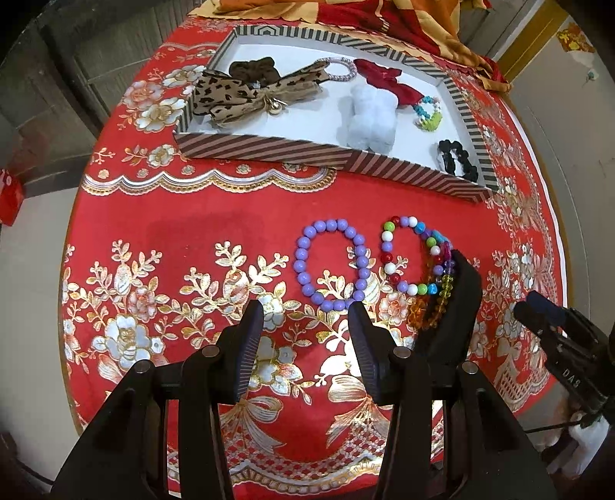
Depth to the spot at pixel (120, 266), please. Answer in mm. 159
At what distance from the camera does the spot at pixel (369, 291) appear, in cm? 18.4
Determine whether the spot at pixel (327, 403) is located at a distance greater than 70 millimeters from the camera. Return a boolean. true
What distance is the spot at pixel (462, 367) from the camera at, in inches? 2.6
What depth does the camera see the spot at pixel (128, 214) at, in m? 0.169
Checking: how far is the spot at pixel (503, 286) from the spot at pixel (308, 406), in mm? 256
